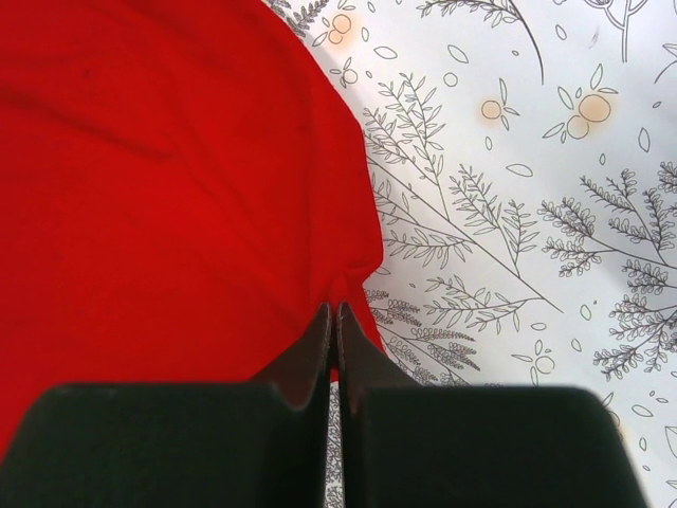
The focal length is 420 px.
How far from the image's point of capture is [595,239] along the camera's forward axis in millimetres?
179

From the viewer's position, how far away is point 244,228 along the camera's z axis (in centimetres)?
20.0

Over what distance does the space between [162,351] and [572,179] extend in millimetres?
211

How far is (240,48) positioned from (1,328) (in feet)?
0.65

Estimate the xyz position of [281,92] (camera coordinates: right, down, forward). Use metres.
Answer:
(-0.026, -0.077, 0.192)

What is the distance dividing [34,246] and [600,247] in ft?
0.92

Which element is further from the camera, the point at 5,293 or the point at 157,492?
the point at 5,293

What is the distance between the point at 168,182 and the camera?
0.20m

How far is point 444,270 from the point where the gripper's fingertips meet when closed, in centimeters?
6.6

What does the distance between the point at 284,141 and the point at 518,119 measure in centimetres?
10.6

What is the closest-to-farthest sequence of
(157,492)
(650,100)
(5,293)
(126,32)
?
(157,492) < (650,100) < (126,32) < (5,293)

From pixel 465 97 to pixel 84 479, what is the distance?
19.2cm

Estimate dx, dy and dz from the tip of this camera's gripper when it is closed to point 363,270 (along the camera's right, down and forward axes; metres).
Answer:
(0.012, -0.014, 0.035)

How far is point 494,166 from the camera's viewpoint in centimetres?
18.3

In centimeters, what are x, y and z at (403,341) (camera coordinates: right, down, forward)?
(3.0, 3.9, 19.6)

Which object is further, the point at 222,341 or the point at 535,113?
the point at 222,341

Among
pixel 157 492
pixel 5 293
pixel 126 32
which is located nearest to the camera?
pixel 157 492

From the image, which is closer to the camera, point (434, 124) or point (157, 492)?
point (157, 492)

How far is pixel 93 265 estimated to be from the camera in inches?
8.44

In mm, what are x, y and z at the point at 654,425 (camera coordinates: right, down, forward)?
(139, 74, 181)

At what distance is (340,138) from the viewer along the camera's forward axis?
0.18m

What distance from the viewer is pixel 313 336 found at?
108 millimetres

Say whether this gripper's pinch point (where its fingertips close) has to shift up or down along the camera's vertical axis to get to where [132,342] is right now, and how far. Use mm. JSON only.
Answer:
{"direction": "down", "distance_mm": 24}

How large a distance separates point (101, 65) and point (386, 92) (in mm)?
142

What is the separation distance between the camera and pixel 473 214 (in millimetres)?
186

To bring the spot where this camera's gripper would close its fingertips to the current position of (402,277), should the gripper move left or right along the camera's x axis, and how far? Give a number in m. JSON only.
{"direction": "right", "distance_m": 0.031}

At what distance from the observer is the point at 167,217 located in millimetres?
206
